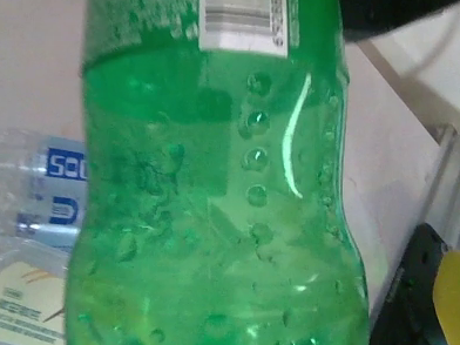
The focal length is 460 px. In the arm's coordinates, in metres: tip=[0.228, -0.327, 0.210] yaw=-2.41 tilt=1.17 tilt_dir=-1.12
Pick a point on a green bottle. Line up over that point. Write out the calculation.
Green bottle: pixel (218, 177)
Going straight down, the gripper lands at: (203, 277)
Error right in the image ≈ -0.010 m (measured parallel to the ground, though from here the point appears right of the landing spot)
Error up in the image ≈ 0.009 m
Image right, in the arm's axes = (cos(yaw), sin(yaw)) = (cos(-2.41), sin(-2.41)) = (-0.744, -0.668)
Image up, in the arm's axes = (-sin(yaw), cos(yaw)) = (0.668, -0.744)
Move = error right · image right + error up · image up = -0.010 · (-0.744, -0.668) + 0.009 · (0.668, -0.744) = (0.013, 0.000) m
Goal = tip + move = (0.228, -0.327) + (0.013, 0.000) = (0.241, -0.327) m
Distance to move = √(0.013² + 0.000²) = 0.013 m
Lined up to begin with (within 0.02 m)? 0.013 < 0.02, so yes
